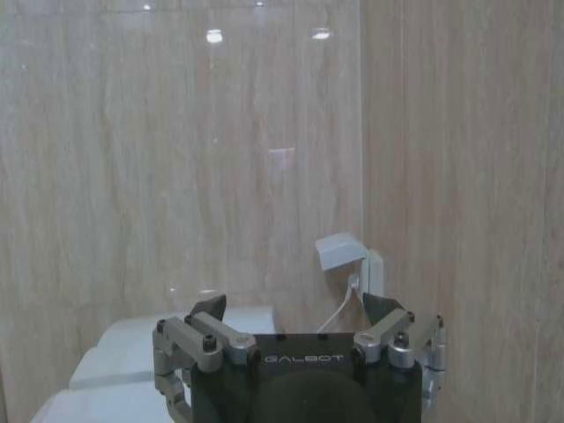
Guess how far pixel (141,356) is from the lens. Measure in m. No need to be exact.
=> roughly 0.56 meters
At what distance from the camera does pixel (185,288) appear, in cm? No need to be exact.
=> roughly 81 centimeters
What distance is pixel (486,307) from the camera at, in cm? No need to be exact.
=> roughly 36 centimeters
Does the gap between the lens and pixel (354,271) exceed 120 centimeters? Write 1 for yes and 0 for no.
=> 0
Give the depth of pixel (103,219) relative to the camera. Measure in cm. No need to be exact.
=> roughly 78 centimeters
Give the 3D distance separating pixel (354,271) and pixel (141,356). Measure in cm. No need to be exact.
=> roughly 49 centimeters
